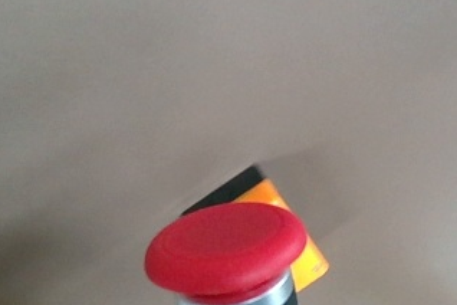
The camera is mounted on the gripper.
**Could you tell me the width of the red cap at (222, 253)?**
37 millimeters

**Depth estimate for the red cap at (222, 253), please.**
130 millimeters

